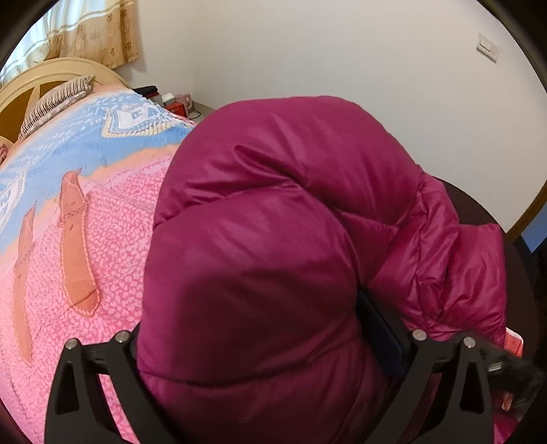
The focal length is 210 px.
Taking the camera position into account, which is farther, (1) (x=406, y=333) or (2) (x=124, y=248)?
(2) (x=124, y=248)

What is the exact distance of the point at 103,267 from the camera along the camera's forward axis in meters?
0.125

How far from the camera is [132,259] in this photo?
0.135m

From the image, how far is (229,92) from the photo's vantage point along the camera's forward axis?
1297 millimetres

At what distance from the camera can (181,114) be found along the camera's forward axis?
1506mm

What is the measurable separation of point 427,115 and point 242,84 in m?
1.158

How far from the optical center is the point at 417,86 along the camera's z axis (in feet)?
1.600

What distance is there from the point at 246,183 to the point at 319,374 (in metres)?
0.075

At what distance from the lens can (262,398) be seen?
0.176ft

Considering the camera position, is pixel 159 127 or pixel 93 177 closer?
pixel 93 177

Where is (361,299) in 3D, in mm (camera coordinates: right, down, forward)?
(47, 33, 92)

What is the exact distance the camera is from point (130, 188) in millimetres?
188

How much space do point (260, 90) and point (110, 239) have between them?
132.2 cm

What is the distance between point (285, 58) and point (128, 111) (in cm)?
88.2

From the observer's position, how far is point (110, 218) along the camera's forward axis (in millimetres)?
157

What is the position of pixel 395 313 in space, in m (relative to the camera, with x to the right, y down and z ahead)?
(0.059, 0.037, 0.078)

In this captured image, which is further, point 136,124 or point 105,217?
point 136,124

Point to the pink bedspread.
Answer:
(68,273)
